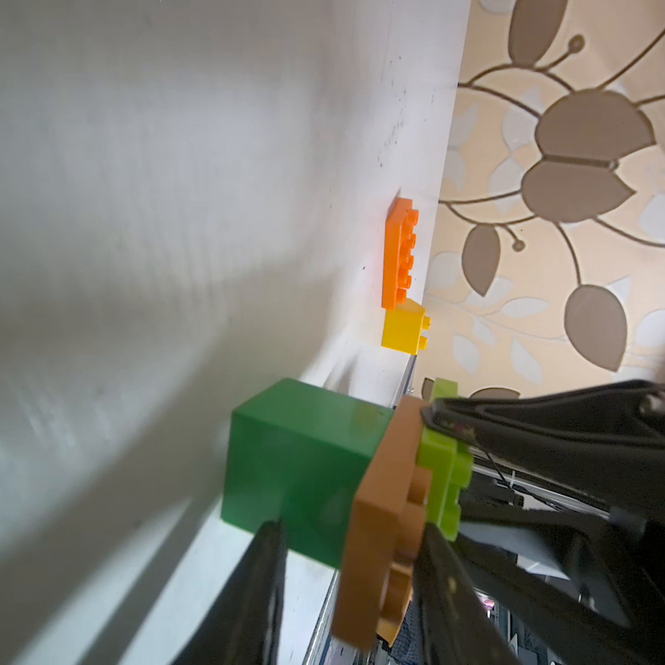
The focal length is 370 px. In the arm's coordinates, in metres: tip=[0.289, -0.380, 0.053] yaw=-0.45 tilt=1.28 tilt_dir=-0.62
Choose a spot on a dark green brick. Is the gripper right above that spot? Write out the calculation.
Dark green brick: at (296, 455)
Spot straight below the gripper: (317, 530)
Gap right in the picture: about 0.007 m, after correcting for the viewing angle (in raw pixels, the point is left of the landing spot)
Gap up in the picture: about 0.017 m
Picture right, in the arm's axes = (cos(yaw), sin(yaw)) = (cos(-0.45), sin(-0.45)) = (0.900, -0.435)
Picture up, in the arm's axes = (-sin(yaw), cos(yaw)) = (0.435, 0.900)
Move = gap right * picture right + gap up * picture up = 0.007 * (0.900, -0.435) + 0.017 * (0.435, 0.900) = (0.014, 0.012) m
Target = tip + move = (0.289, -0.380) + (0.014, 0.012) = (0.303, -0.368) m
Length of the move = sqrt(0.014^2 + 0.012^2) = 0.018 m
Lined up (within 0.02 m)? 0.018 < 0.02, so yes
